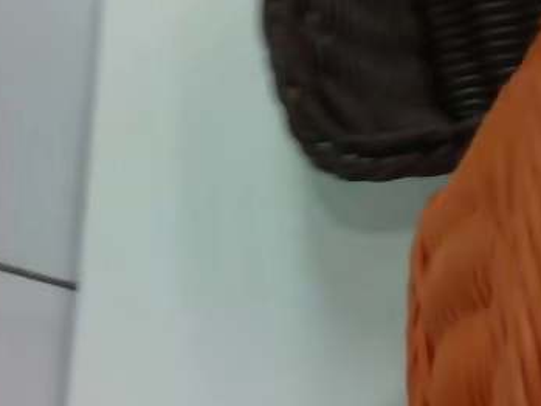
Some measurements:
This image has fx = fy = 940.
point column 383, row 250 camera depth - 16 inches
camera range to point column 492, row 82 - 15 inches
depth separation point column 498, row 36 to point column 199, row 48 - 4 inches
